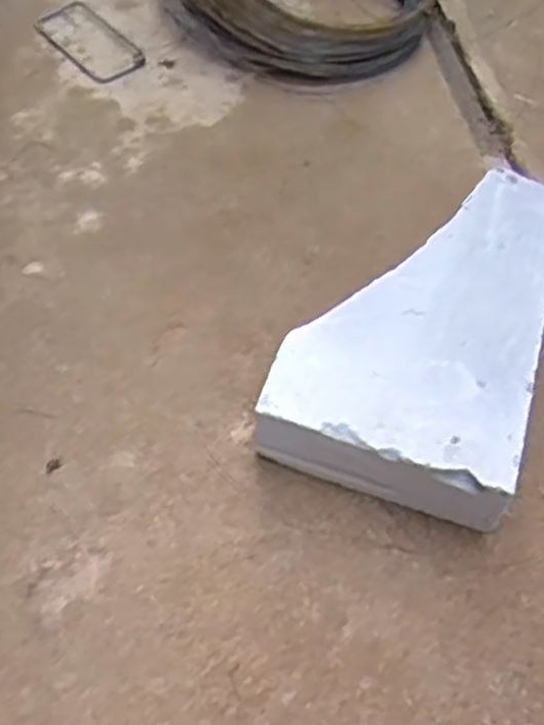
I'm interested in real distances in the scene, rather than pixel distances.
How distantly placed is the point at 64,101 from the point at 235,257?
316 mm

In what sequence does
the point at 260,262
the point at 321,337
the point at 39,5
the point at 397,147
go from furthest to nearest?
the point at 39,5 → the point at 397,147 → the point at 260,262 → the point at 321,337

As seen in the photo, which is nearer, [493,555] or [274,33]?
[493,555]

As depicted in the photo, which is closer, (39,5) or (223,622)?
(223,622)

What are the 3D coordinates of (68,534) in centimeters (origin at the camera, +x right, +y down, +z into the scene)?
(-15.3, 12.9, 62.2)

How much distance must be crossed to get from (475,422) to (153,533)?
0.260 metres

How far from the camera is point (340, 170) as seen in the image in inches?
34.97

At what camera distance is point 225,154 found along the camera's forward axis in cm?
88.3

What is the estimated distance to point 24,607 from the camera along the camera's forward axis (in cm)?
59.0

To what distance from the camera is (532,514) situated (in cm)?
64.7

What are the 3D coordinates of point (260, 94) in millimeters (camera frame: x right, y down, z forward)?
(-14, -322, 941)

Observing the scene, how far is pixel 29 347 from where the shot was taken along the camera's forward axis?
715mm

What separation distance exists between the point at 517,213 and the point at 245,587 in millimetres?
424

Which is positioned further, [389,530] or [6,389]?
[6,389]

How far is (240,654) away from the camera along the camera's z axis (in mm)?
578

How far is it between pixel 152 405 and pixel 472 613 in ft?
0.995

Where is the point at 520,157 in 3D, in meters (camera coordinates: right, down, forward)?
(0.295, -0.244, 0.924)

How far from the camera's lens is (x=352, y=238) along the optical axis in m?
0.834

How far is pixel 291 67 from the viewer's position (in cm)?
96.0

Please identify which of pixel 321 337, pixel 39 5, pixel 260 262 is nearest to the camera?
pixel 321 337

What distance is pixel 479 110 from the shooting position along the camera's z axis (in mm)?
978

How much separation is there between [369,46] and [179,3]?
0.253 m

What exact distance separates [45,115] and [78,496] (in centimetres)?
46.7
